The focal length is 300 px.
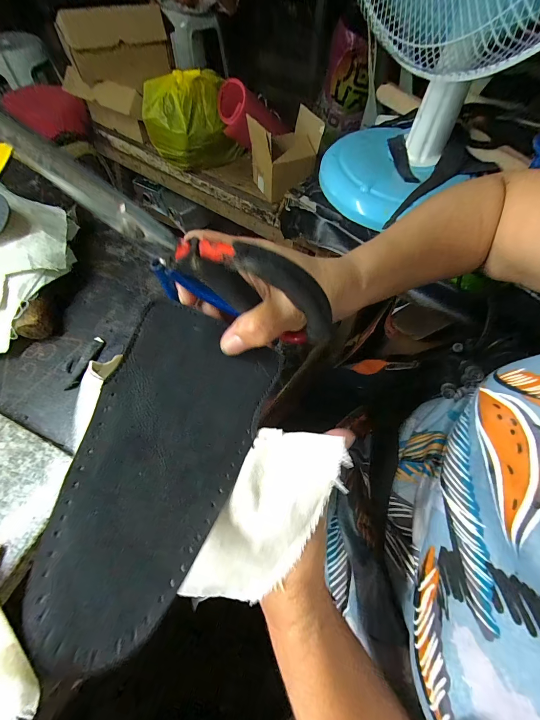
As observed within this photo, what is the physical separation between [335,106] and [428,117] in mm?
1318

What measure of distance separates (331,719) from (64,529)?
181mm

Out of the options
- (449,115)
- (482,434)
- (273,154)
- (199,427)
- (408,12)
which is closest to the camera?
(199,427)

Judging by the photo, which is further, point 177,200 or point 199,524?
point 177,200

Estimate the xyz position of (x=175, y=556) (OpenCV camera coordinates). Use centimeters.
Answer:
(-4.3, 9.0, 13.7)

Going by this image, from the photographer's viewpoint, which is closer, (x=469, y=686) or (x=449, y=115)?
(x=469, y=686)

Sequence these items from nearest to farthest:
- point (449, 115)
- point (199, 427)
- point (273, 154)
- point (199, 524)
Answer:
point (199, 524) < point (199, 427) < point (449, 115) < point (273, 154)

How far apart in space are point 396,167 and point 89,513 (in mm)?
655

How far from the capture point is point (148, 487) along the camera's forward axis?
14.8 cm

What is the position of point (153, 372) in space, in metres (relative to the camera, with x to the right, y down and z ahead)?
(-0.067, 0.007, 0.173)

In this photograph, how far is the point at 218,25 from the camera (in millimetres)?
1531

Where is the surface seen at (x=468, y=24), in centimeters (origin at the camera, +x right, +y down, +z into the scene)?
(24.9, -42.2, 37.7)

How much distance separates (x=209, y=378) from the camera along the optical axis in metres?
0.184

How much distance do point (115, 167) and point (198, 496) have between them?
58.47 inches

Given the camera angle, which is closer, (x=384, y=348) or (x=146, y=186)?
(x=384, y=348)

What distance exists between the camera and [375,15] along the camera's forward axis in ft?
1.401

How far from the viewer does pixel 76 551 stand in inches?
4.94

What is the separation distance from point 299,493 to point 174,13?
2.159m

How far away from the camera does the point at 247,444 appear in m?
0.178

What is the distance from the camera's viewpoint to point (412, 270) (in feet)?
0.806

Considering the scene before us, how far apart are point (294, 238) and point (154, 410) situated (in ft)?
1.834

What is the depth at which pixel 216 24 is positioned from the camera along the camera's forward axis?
1522 mm

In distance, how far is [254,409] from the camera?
0.617 feet
